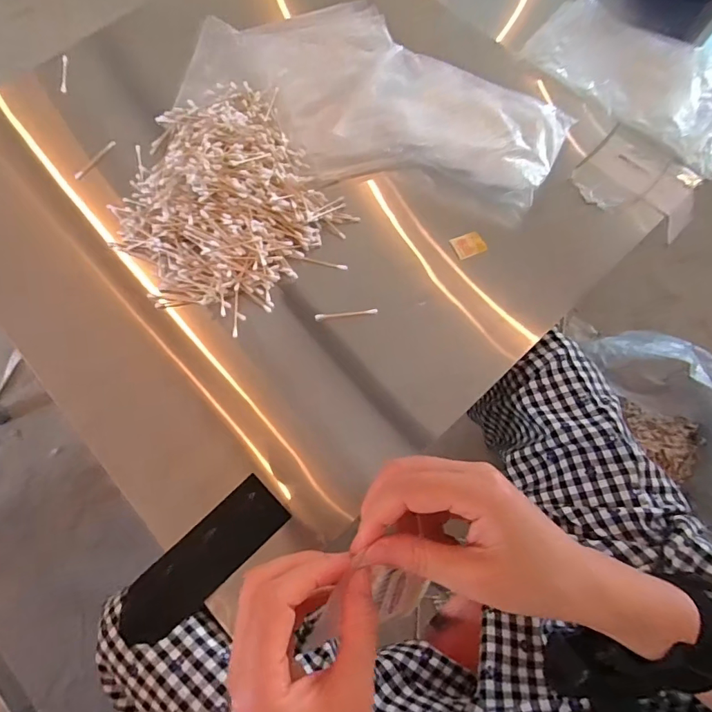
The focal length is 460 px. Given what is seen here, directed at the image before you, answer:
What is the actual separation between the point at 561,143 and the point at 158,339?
619 mm

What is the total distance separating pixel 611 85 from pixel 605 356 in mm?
467

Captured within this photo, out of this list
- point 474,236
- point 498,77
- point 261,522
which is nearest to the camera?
point 261,522

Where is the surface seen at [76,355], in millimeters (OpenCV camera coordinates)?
(-408, 0, 661)

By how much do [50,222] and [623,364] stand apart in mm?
995

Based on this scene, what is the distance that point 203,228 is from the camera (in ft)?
1.795

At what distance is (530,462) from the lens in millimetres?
509

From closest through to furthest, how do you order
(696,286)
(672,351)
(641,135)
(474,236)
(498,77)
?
(474,236), (641,135), (498,77), (672,351), (696,286)

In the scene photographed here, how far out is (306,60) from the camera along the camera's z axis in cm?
72.5

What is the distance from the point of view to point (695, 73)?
69.0cm

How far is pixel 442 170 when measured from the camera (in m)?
0.618

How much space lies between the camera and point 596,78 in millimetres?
691

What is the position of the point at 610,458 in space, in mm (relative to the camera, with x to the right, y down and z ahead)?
(251, 102, 465)

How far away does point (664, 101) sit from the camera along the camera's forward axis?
66.7 cm

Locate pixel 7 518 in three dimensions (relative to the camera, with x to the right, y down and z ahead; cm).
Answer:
(-66.3, 30.9, 84.8)

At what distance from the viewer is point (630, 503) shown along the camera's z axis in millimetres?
436

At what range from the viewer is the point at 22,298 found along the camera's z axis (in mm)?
625

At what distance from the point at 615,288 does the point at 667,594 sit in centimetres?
111.1

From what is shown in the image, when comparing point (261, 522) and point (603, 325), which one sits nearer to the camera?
point (261, 522)

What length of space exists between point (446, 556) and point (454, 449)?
26.39 inches

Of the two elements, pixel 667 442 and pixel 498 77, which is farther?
pixel 667 442

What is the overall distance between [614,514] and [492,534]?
272 mm

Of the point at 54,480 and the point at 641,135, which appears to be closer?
the point at 641,135
